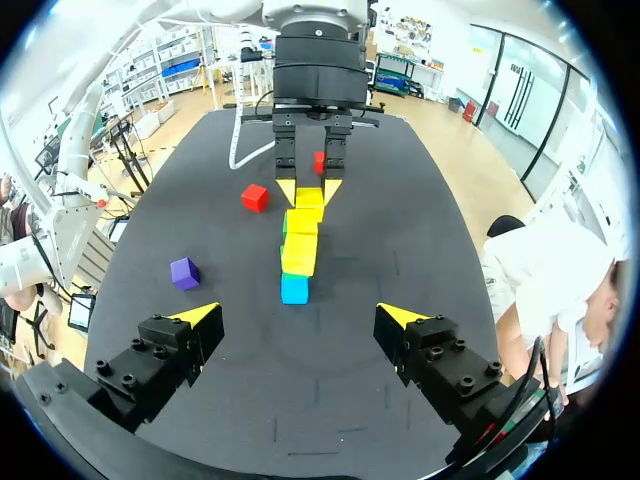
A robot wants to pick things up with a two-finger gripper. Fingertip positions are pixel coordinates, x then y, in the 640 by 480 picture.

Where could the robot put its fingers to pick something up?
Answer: [[185, 298], [188, 256]]

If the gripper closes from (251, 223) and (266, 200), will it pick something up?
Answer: No

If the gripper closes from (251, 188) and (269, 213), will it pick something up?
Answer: Yes

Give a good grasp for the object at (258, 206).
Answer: [[245, 216], [271, 190]]

